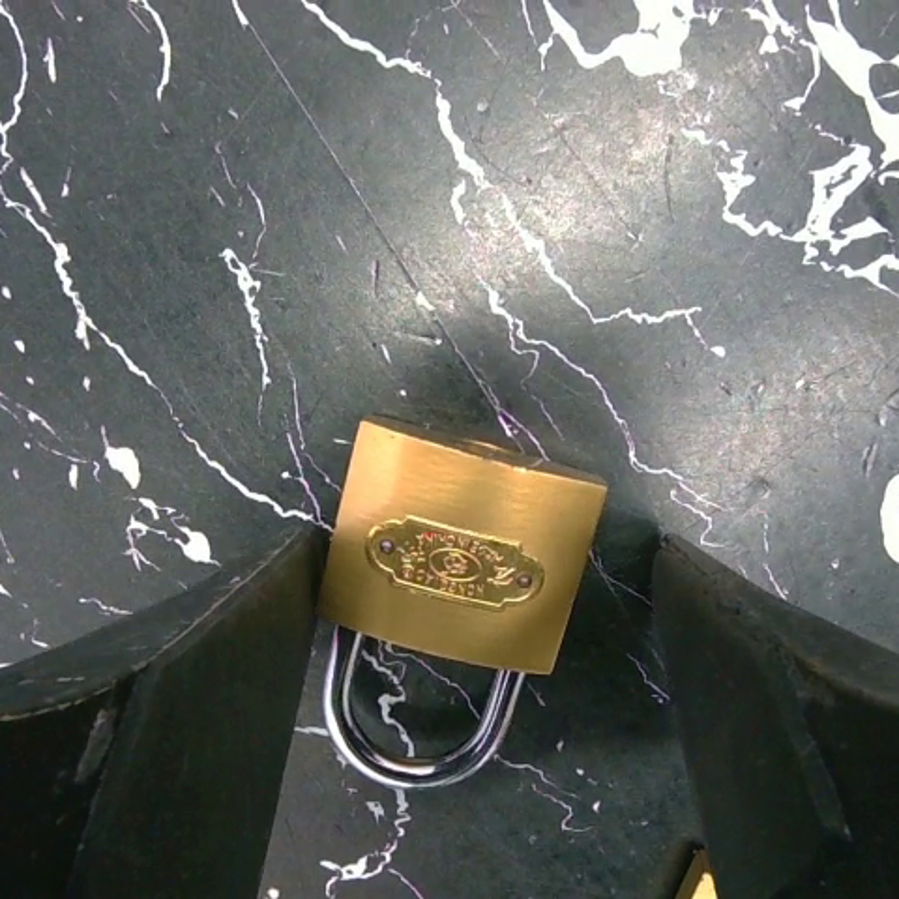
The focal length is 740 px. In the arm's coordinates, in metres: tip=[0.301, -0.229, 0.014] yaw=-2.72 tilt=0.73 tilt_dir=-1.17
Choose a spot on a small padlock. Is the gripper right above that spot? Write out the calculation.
Small padlock: at (461, 542)
Where the gripper would land: (483, 547)
Offset right in the picture ~ -0.004 m
Offset up in the picture ~ 0.005 m
Picture right, in the arm's axes = (cos(yaw), sin(yaw)) = (cos(-2.72), sin(-2.72)) = (-0.912, -0.409)
Picture up, in the arm's axes = (-sin(yaw), cos(yaw)) = (0.409, -0.912)
Move = offset right * picture right + offset up * picture up = -0.004 * (-0.912, -0.409) + 0.005 * (0.409, -0.912) = (0.006, -0.003) m
Target = tip + move = (0.301, -0.229) + (0.006, -0.003) = (0.307, -0.232) m
Length of the move = sqrt(0.006**2 + (-0.003)**2) = 0.007 m
Lined up (within 0.02 m)? 0.007 < 0.02, so yes
